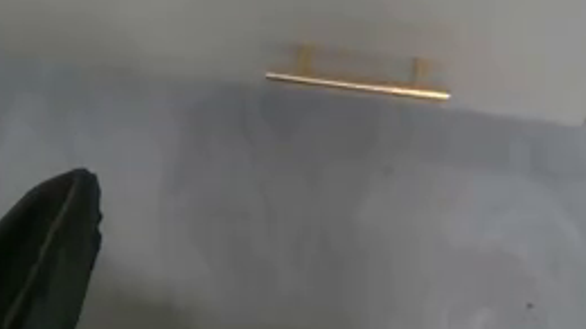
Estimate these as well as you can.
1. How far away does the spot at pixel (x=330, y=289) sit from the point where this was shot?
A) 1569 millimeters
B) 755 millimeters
B)
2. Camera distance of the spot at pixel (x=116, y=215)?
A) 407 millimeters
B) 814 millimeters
B)
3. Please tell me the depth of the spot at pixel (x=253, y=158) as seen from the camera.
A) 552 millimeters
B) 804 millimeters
B)
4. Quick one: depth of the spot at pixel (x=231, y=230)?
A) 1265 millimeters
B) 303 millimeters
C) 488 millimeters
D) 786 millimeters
D)
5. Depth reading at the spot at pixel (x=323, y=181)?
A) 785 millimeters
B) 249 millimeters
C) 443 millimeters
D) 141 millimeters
A)
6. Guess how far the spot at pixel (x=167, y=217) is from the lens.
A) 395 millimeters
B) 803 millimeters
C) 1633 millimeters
B)
